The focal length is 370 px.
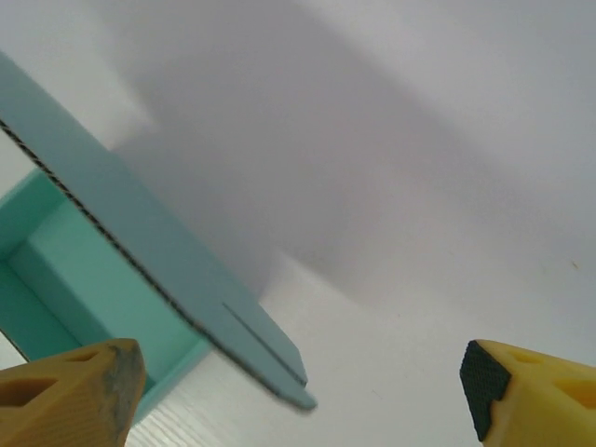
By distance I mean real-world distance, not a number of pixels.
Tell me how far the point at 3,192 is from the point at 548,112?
1.292 feet

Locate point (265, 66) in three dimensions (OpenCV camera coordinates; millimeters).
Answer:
(-25, -114, 265)

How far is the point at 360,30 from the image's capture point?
0.881 feet

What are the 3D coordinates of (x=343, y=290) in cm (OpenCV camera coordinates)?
(2.9, 4.5, 24.6)

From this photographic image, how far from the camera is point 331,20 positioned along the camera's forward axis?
0.27 m

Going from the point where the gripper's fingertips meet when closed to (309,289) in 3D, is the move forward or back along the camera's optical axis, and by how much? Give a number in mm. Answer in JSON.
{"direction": "forward", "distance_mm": 152}

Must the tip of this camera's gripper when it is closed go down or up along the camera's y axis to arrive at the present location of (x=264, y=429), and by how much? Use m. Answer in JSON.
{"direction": "down", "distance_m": 0.099}

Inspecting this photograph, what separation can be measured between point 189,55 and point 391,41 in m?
0.15

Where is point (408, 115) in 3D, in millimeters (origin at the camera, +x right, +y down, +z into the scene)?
(78, -77, 260)

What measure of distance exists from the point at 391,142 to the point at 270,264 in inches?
4.78

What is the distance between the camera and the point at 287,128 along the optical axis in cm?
25.9

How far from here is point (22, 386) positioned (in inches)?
2.88

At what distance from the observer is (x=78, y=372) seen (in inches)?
2.89

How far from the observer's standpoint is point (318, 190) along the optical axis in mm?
254

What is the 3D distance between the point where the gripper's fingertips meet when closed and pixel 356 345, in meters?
0.16

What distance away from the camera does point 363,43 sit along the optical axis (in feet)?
0.88

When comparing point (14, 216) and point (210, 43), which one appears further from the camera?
point (210, 43)

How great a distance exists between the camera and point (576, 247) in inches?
9.80

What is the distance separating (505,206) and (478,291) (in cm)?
6.3

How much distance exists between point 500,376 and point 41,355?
0.25 metres

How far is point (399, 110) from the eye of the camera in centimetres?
26.1

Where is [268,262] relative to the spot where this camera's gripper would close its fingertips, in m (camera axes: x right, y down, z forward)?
(-0.022, -0.009, 0.154)

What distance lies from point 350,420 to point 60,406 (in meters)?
0.21
